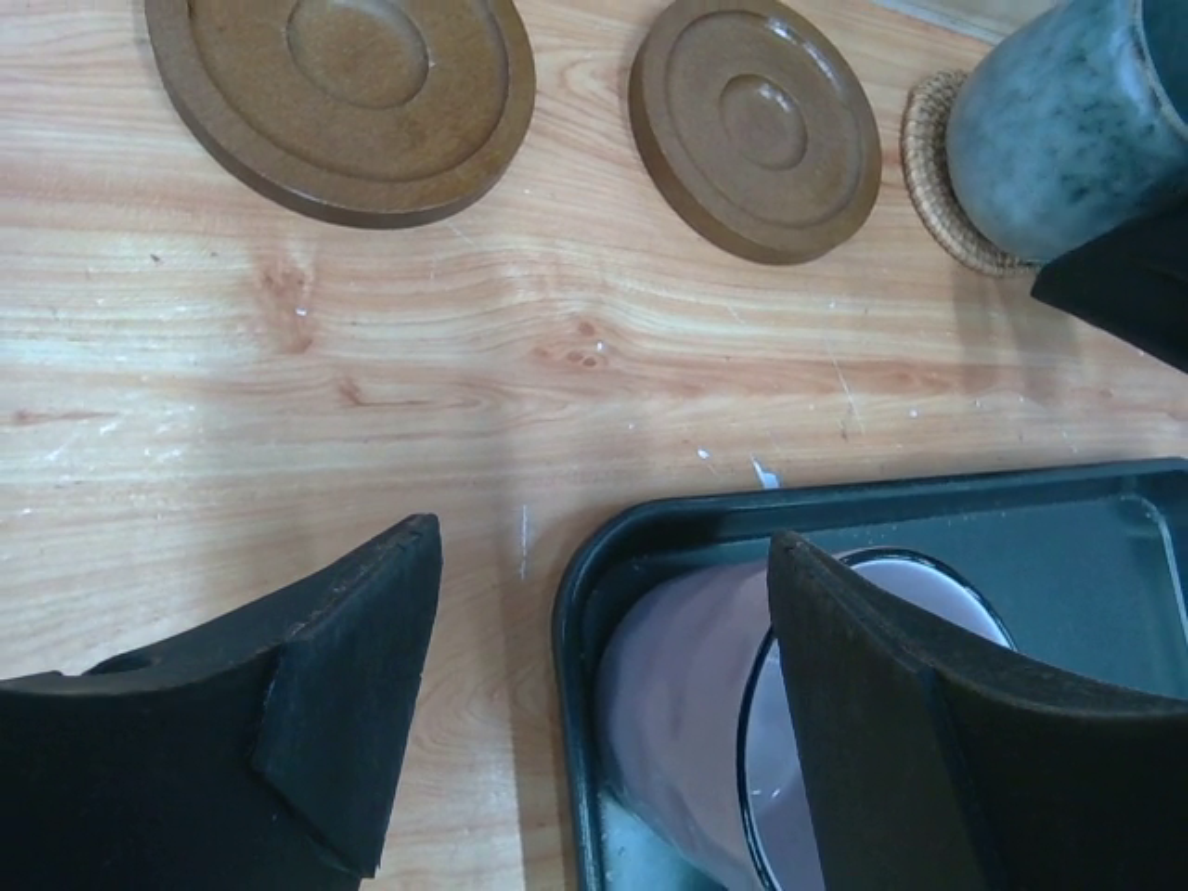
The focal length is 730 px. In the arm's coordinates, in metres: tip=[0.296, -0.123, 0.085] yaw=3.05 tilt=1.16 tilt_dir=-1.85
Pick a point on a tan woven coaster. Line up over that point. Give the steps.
Tan woven coaster: pixel (930, 101)
Going straight down, the gripper lands at: (504, 568)
Offset right in the image ≈ 0.179 m
Offset up in the image ≈ 0.218 m
Image right, in the arm's axes = (cos(yaw), sin(yaw)) = (cos(3.05), sin(3.05)) = (-0.996, 0.091)
Image up, in the arm's axes = (-sin(yaw), cos(yaw)) = (-0.091, -0.996)
Move = offset right · image right + offset up · image up = 0.179 · (-0.996, 0.091) + 0.218 · (-0.091, -0.996) = (-0.198, -0.201) m
New position = tip + move = (0.296, -0.123) + (-0.198, -0.201) = (0.098, -0.324) m
Length of the move = √((-0.198)² + (-0.201)²) = 0.282 m
Lined up already (within 0.02 m)? 0.282 ≥ 0.02, so no
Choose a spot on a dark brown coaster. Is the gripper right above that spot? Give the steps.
Dark brown coaster: pixel (364, 112)
Going straight down, the gripper lands at: (504, 568)
Offset right in the image ≈ -0.055 m
Offset up in the image ≈ 0.130 m
Image right, in the arm's axes = (cos(yaw), sin(yaw)) = (cos(3.05), sin(3.05)) = (-0.996, 0.091)
Image up, in the arm's axes = (-sin(yaw), cos(yaw)) = (-0.091, -0.996)
Move = offset right · image right + offset up · image up = -0.055 · (-0.996, 0.091) + 0.130 · (-0.091, -0.996) = (0.043, -0.134) m
New position = tip + move = (0.296, -0.123) + (0.043, -0.134) = (0.339, -0.257) m
Length of the move = √(0.043² + (-0.134)²) = 0.141 m
Lined up (within 0.02 m)? 0.141 ≥ 0.02, so no
